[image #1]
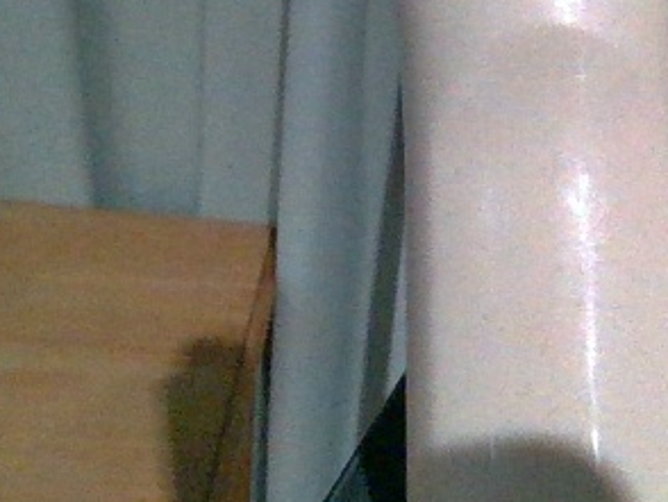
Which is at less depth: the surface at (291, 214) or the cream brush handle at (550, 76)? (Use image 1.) The cream brush handle at (550, 76).
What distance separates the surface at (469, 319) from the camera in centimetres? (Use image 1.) 6.7 cm.
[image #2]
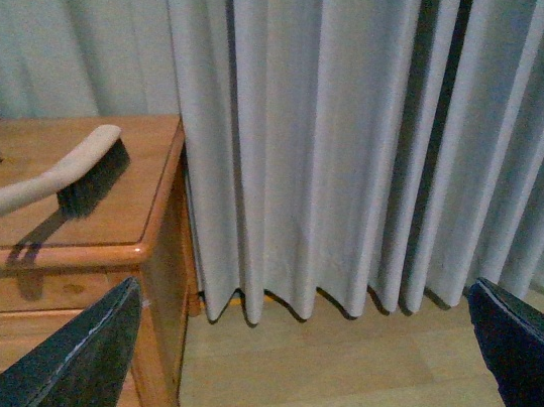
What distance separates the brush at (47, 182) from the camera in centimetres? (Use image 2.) 38.6 cm.
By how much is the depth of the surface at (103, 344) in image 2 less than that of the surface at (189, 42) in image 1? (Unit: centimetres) 63.0 cm.
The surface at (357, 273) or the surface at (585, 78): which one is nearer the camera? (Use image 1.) The surface at (585, 78).
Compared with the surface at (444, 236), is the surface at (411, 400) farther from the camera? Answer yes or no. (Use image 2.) No.
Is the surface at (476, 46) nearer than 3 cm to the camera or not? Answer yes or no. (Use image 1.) No.
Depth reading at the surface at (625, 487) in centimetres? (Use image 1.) 6.3 cm.
